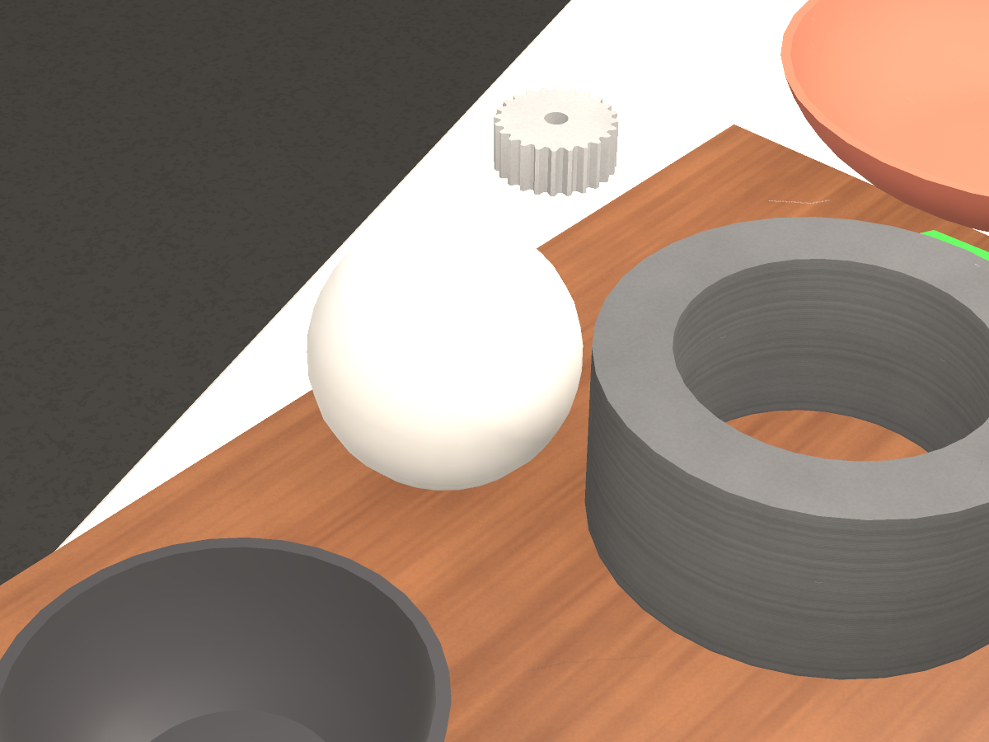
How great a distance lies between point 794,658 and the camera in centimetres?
42.4

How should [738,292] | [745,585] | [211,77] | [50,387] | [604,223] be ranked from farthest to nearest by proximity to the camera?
[211,77] → [50,387] → [604,223] → [738,292] → [745,585]

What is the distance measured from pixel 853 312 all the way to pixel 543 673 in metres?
0.125

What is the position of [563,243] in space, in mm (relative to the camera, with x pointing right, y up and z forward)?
(20, 37, 560)

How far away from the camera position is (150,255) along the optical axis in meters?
2.119

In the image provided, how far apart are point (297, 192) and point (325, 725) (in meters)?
1.846

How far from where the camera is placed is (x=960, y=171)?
58.5cm

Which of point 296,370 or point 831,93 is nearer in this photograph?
point 296,370

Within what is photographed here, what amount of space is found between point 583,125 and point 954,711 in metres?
0.233

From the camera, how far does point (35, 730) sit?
38.7cm

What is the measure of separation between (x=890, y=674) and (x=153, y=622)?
16.2 centimetres

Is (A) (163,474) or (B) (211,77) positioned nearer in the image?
(A) (163,474)

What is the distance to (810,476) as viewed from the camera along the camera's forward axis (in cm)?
40.7

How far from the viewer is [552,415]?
450 mm

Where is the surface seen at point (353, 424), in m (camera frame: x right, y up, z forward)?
(-0.033, -0.012, 0.445)

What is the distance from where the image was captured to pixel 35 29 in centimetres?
252.9

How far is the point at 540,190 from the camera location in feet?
1.907
